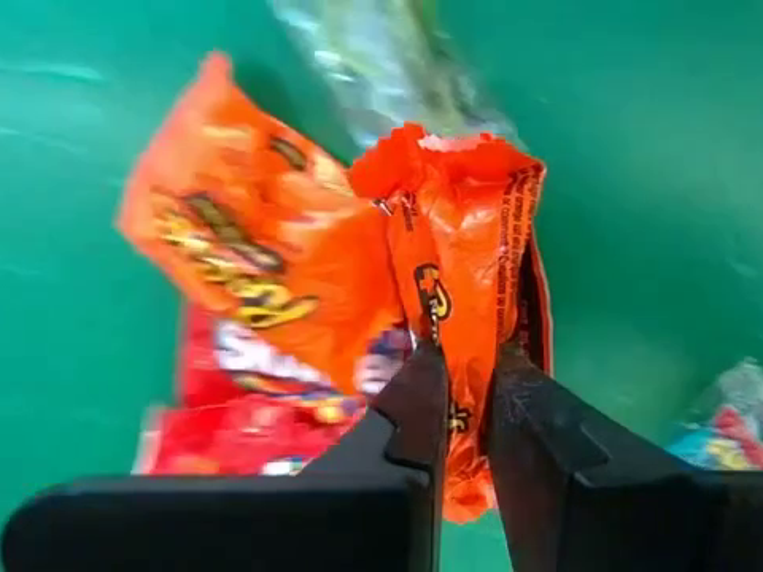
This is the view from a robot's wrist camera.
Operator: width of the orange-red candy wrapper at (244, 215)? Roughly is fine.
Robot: Somewhere near 5 cm.
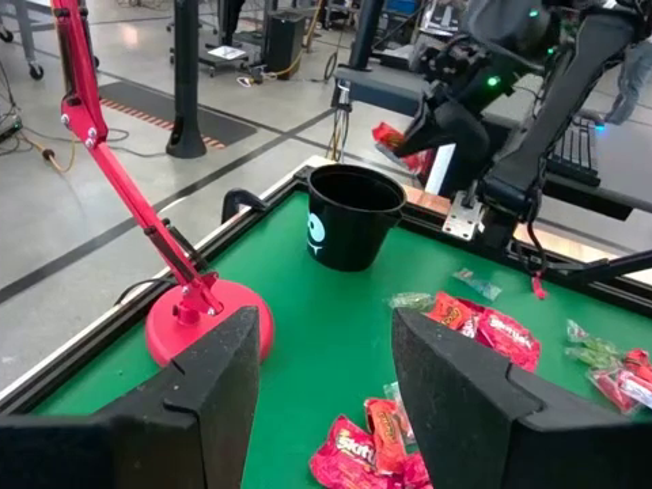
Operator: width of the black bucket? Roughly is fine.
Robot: Somewhere near 13 cm.
